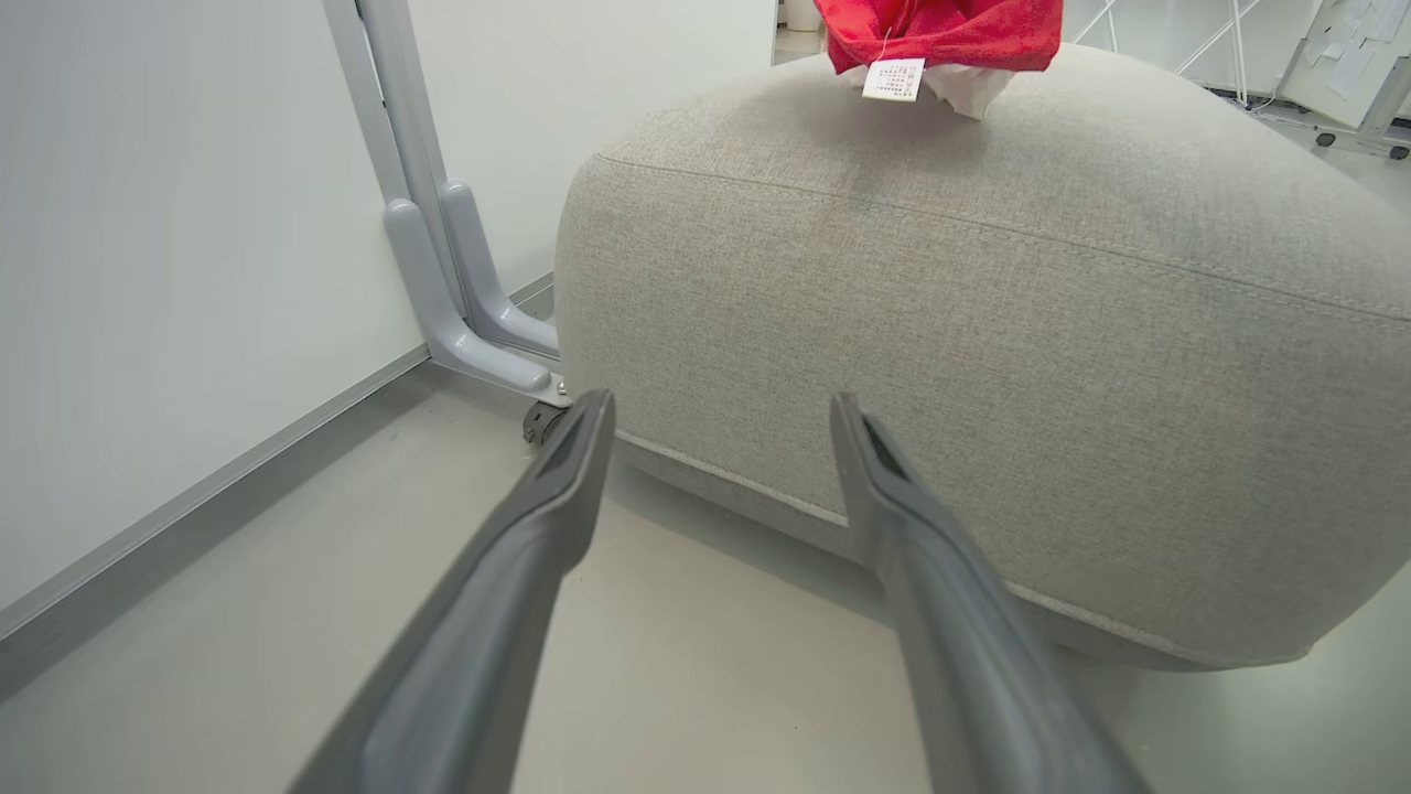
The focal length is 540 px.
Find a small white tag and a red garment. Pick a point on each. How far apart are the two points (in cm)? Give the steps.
Small white tag: at (894, 75), depth ~ 25.8 cm
Red garment: at (997, 34), depth ~ 25.8 cm
Gap across the image ~ 5.6 cm
Depth gap = 25.8 - 25.8 = 0.0 cm
Total distance = sqrt(gap across the image**2 + depth gap**2) = sqrt(5.6**2 + 0.0**2) = 5.6 cm
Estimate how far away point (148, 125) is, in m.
0.330
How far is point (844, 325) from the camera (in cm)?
29.6
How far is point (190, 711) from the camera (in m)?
0.338
